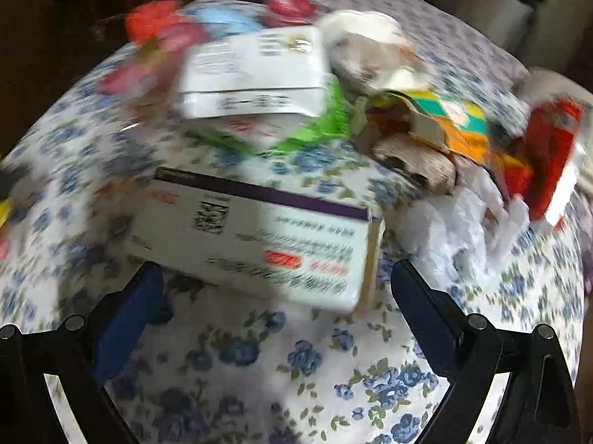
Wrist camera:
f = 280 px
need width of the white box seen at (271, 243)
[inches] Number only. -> 1.9
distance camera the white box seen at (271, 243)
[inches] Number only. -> 4.6
